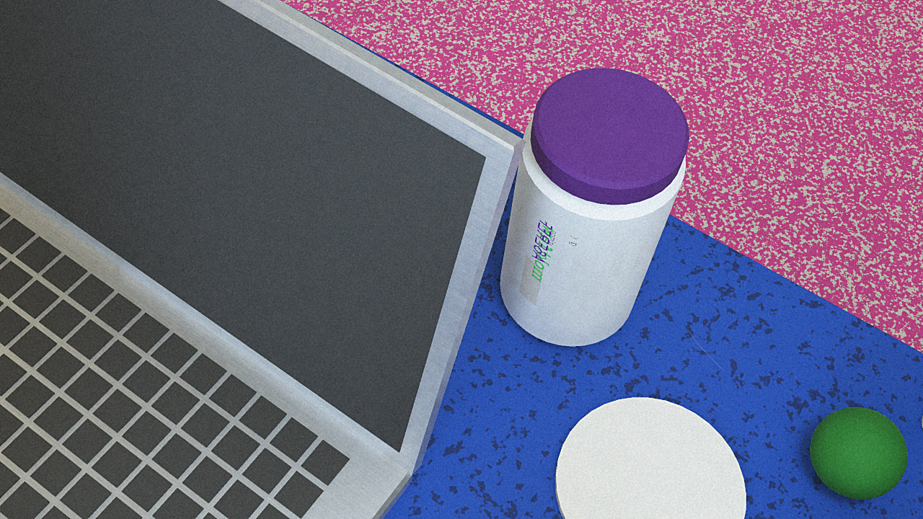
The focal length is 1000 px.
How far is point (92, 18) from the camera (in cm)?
42.2
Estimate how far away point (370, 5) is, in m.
1.813
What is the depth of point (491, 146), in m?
0.338
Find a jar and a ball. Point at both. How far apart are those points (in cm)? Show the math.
Jar: pixel (590, 203), depth ≈ 41.6 cm
Ball: pixel (859, 453), depth ≈ 45.3 cm
Difference in the image plane ≈ 16.7 cm
Depth difference = 45.3 - 41.6 = 3.7 cm
Straight-line distance = √(difference in the image plane² + depth difference²) = √(16.7² + 3.7²) = 17.1 cm
